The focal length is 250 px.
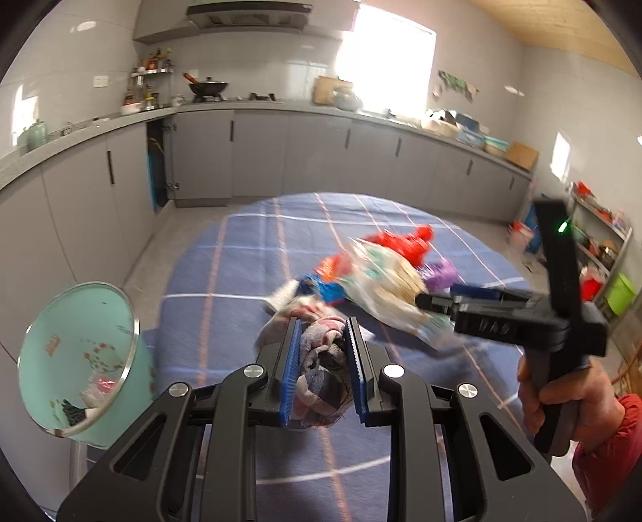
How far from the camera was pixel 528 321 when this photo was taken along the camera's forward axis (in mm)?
116

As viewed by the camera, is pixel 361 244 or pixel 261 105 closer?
pixel 361 244

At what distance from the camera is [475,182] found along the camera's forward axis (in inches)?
80.59

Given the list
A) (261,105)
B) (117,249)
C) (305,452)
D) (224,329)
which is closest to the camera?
(305,452)

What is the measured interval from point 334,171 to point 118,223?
4.776 ft

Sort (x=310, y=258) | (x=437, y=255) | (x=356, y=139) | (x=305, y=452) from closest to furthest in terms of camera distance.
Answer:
(x=305, y=452), (x=310, y=258), (x=437, y=255), (x=356, y=139)

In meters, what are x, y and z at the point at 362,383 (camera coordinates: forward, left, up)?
(0.076, -0.014, -0.040)

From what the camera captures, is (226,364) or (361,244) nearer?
(226,364)

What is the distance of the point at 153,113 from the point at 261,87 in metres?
1.11

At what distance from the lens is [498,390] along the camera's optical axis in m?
0.19

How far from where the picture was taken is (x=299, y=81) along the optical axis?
1.72 metres

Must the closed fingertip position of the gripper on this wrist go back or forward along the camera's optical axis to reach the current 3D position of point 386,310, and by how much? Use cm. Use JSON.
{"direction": "forward", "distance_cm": 10.2}

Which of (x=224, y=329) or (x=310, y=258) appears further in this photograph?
(x=310, y=258)

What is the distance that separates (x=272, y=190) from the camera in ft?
5.78

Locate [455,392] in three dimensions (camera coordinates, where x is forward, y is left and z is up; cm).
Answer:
(6.5, -4.4, -4.2)

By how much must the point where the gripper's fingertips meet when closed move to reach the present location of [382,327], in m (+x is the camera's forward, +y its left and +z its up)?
(0.123, -0.065, -0.033)

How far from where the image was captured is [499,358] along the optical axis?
0.732 ft

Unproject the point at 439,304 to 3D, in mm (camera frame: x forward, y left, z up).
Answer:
(192, -100, -34)

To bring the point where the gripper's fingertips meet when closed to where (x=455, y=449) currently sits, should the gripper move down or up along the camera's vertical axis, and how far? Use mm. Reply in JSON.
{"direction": "down", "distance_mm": 21}

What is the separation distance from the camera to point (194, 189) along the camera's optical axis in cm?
160.0

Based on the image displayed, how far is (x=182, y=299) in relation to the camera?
0.23m

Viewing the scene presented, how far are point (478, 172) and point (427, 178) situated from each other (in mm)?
659

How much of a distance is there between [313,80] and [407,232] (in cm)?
202.8

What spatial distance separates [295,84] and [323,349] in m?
2.29

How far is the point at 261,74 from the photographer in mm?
1611

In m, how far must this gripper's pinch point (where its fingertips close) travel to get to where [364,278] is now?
0.11

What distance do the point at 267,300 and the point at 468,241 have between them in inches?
16.85
